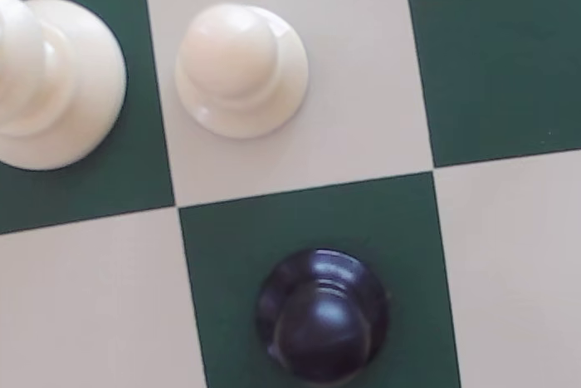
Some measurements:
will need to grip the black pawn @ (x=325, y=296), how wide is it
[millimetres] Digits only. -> 19
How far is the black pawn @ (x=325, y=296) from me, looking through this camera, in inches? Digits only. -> 5
